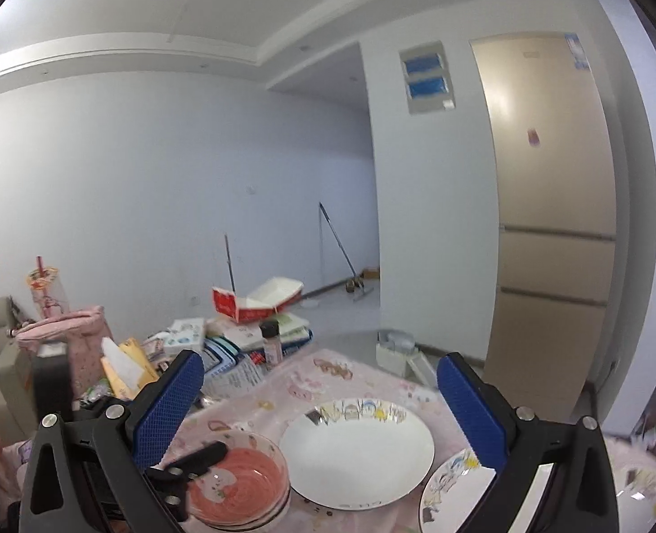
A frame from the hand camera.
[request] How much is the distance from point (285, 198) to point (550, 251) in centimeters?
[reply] About 249 centimetres
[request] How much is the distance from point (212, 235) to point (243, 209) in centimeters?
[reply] About 39 centimetres
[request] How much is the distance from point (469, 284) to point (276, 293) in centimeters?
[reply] About 129 centimetres
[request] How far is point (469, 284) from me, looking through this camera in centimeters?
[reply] About 155 centimetres
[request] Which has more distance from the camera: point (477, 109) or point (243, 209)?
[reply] Point (243, 209)
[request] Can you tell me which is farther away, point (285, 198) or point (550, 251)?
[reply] Point (285, 198)
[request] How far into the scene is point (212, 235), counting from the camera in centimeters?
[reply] About 231 centimetres
